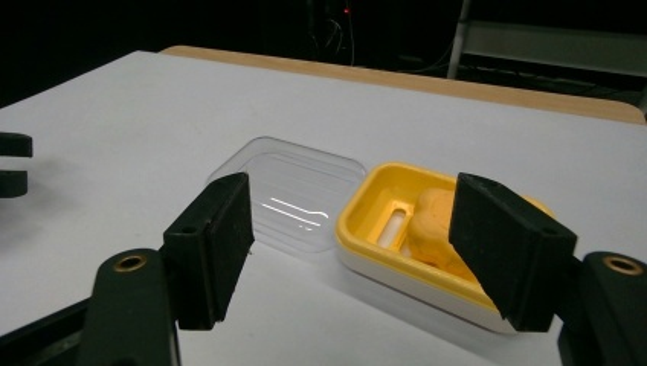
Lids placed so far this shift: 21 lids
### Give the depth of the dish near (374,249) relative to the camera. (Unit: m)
0.204

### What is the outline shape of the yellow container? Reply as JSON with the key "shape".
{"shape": "rounded rectangle"}

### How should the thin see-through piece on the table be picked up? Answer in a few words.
Gently, by its edge

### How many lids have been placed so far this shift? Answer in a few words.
21 lids

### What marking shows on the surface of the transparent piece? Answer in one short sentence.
It has bright white streaks of reflected light.

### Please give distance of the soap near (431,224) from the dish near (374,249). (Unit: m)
0.038

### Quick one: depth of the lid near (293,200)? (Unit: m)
0.293

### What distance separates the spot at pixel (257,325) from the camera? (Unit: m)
0.211

